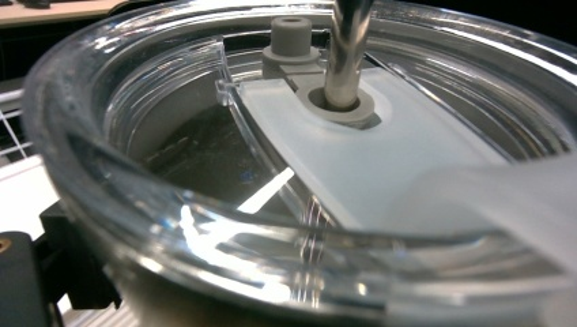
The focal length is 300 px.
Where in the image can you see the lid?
(286, 169)

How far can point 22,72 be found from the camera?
1.627 metres

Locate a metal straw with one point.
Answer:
[347, 47]
